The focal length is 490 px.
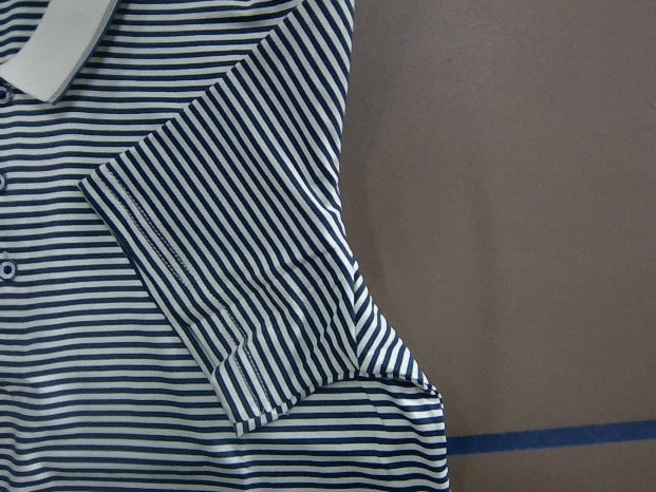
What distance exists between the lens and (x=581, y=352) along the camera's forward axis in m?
0.251

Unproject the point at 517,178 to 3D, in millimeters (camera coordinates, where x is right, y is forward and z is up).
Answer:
(99, 257, 35)

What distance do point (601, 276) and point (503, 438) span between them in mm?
98

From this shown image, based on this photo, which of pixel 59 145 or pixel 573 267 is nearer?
pixel 573 267

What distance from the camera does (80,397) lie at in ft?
0.875

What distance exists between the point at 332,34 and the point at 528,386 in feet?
0.685

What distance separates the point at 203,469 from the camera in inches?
10.17

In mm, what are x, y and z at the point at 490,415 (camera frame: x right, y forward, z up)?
(85, 254, -88)

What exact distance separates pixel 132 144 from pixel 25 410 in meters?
0.159

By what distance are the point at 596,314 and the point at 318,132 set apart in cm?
17.1

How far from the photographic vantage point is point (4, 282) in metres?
0.274

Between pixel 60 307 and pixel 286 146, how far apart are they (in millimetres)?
153

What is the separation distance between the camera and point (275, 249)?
0.259 m

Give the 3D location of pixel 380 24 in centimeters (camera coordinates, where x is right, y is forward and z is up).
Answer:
(2.9, 26.5, 12.0)

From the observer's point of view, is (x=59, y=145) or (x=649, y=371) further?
(x=59, y=145)

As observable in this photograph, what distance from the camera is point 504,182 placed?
25.7cm

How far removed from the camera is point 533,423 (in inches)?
9.93

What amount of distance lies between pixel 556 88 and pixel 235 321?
210mm

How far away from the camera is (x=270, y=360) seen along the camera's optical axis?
0.830 feet

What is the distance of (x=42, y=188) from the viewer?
0.277m

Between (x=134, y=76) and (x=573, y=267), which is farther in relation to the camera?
(x=134, y=76)
